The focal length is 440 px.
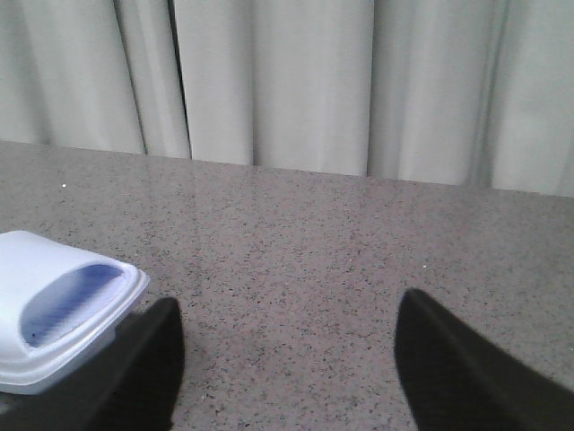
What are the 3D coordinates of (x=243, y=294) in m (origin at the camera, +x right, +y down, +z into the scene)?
(-0.043, 0.080, 0.400)

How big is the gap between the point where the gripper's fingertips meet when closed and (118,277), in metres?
0.203

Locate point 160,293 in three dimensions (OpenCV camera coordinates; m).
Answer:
(-0.117, 0.079, 0.400)

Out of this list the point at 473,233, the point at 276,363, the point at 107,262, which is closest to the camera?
the point at 107,262

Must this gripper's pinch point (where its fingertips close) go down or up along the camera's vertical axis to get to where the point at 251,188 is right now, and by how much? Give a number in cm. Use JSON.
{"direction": "up", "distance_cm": 5.6}

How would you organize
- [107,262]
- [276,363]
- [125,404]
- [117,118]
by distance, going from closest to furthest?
[125,404] < [107,262] < [276,363] < [117,118]

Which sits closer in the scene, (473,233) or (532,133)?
(473,233)

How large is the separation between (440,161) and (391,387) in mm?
366

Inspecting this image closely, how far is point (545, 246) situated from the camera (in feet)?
1.564

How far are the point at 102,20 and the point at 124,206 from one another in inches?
10.36

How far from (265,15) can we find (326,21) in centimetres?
8.8

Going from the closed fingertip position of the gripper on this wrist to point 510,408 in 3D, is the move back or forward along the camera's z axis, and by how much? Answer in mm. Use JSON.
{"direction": "back", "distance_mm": 53}

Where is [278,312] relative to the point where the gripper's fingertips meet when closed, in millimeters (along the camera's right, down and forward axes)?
(-11, 60, 263)

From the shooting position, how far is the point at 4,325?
0.237 metres

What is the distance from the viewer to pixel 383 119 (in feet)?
1.969

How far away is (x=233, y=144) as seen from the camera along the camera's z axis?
25.27 inches

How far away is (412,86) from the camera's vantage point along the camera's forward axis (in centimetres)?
56.4

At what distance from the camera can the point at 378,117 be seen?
0.600 meters

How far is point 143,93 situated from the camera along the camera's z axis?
25.37 inches

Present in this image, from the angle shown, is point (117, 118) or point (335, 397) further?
point (117, 118)

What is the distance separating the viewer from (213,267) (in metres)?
0.435

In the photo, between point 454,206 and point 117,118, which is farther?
point 117,118

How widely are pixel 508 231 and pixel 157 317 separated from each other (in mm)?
488

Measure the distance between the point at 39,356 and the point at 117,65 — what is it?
49.9 centimetres

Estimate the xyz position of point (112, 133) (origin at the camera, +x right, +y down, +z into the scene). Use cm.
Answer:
(-27.2, -11.1, 67.6)

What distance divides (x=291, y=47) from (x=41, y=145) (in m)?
0.431

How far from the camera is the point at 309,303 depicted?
39.0cm
